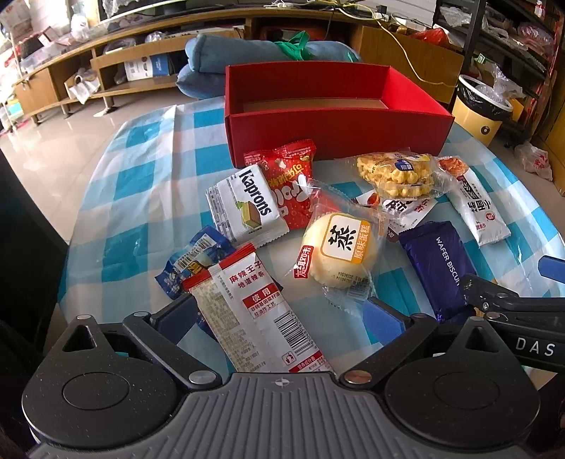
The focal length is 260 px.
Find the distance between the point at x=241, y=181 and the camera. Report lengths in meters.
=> It's roughly 0.233 meters from the lens.
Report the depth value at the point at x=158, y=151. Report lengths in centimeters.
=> Maybe 30.6 centimeters.
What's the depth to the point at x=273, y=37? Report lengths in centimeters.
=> The depth is 78.3 centimeters.
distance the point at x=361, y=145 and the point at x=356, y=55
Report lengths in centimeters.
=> Roughly 32.9 centimeters in a straight line.
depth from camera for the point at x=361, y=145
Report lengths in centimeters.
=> I'd say 28.3 centimeters.
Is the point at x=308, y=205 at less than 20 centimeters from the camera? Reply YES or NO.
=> NO
